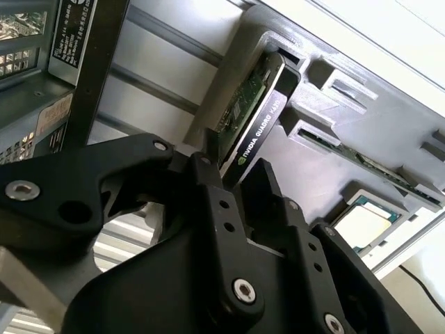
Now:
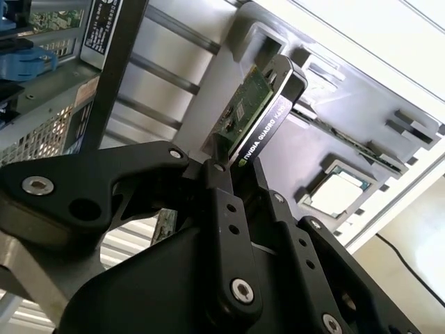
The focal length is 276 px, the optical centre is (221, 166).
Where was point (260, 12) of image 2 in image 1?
[270, 17]
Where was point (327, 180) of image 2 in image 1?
[350, 212]
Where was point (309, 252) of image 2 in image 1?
on the gripper
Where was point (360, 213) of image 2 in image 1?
[382, 244]
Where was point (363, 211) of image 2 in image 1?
[386, 242]
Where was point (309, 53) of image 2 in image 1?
[332, 67]
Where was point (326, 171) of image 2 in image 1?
[348, 202]
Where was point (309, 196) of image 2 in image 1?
hidden
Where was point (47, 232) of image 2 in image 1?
on the gripper
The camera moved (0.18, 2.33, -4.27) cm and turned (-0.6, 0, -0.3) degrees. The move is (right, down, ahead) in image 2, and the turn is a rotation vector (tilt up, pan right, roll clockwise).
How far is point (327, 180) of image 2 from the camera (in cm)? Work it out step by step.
In image 1: (350, 212)
Lens distortion: small
With the camera's turn undone = (350, 212) rotated by (0.6, 0, 0.3) degrees = (350, 210)
Shift in y = 210 - 180 = 30 px
Pixels from centre = 210 - 166 = 44 px
Depth = (focal length · move down - pixels from centre · move ahead) / shift = (276 · 2.33 - 44 · (-4.27)) / 30 = (643.08 - (-187.88)) / 30 = 830.96 / 30 = 27.7 cm
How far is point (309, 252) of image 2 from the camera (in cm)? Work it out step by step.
In image 1: it moves with the camera, so can't triangulate
Depth ≈ 8.8 cm
